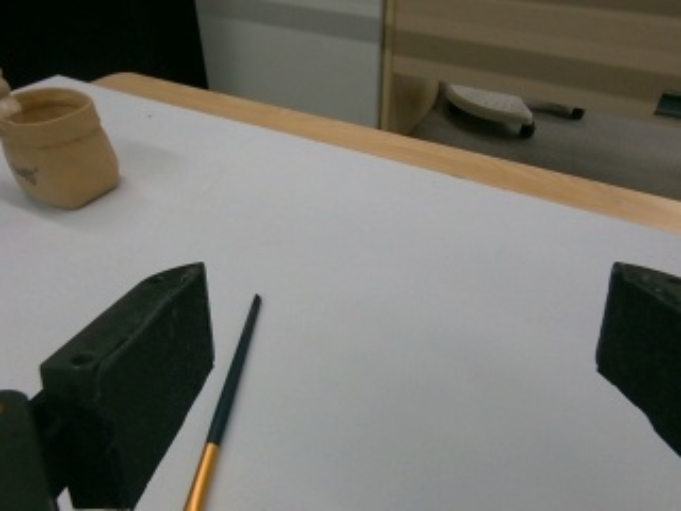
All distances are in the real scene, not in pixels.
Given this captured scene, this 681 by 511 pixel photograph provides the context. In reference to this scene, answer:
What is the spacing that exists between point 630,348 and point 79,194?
1.356 feet

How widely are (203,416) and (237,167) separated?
26.5 cm

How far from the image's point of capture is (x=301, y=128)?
0.555 metres

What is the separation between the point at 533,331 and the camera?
28.9 centimetres

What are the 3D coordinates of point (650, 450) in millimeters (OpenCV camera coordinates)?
(159, 100, 228)

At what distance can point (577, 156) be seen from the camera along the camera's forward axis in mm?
1662

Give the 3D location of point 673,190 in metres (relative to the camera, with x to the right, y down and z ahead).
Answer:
(1.115, -0.218, 1.485)

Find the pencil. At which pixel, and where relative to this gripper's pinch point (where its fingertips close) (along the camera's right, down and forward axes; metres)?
[226,405], offset (-0.075, 0.074, 0.138)

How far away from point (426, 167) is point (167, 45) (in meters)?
1.375

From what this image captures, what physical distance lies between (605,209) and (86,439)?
0.468 metres

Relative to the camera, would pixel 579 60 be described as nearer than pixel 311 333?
No

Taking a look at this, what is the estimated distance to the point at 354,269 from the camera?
33.7 cm

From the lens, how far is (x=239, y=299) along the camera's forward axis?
0.315 meters

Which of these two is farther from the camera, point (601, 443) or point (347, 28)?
point (347, 28)

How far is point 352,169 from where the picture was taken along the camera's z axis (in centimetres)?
44.5

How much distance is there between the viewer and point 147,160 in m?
0.461

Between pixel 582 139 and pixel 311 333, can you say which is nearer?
pixel 311 333

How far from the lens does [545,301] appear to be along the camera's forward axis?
309 millimetres
